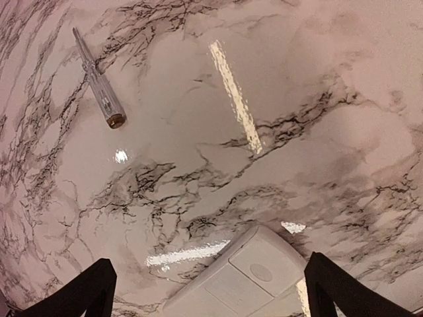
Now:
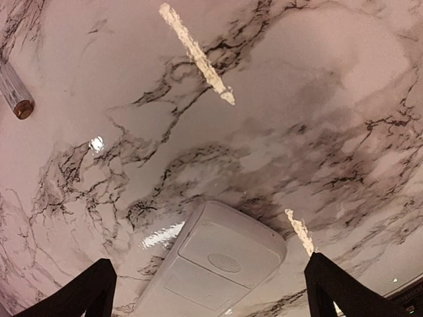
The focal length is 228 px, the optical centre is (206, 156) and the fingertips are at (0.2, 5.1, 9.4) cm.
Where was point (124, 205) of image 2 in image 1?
[189, 217]
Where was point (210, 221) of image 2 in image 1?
[262, 238]
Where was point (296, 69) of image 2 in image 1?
[337, 145]
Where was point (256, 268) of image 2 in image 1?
[283, 280]
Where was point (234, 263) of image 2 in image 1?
[268, 273]
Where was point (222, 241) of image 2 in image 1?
[265, 255]
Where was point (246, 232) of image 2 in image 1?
[284, 251]
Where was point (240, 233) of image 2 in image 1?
[279, 250]
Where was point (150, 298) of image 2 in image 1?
[184, 298]
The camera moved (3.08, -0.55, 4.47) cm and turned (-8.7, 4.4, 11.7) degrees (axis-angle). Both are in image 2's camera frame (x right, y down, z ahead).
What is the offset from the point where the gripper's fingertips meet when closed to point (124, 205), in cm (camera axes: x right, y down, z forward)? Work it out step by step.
In image 1: (189, 217)
Lens distortion: too large to triangulate
Estimated depth ≈ 13.2 cm
Right of the camera ≈ -5.0 cm
Down from the camera ≈ 3.0 cm
Offset = (right, down, depth) - fingertips = (-5.0, 3.0, 13.2) - (0.2, 5.1, 9.4) = (-5.2, -2.1, 3.8) cm
Between the fingers? no
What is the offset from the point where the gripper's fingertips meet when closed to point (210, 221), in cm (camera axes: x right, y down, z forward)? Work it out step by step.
In image 1: (262, 238)
Lens distortion: too large to triangulate
Estimated depth ≈ 10.2 cm
Right of the camera = (x - centre x) · depth / focal length = (210 - 206) · 10.2 / 228 = 0.2 cm
Down from the camera = (y - centre y) · depth / focal length = (221 - 156) · 10.2 / 228 = 2.9 cm
Offset = (right, down, depth) - fingertips = (0.2, 2.9, 10.2) - (0.2, 5.1, 9.4) = (0.0, -2.2, 0.8) cm
Between the fingers? no
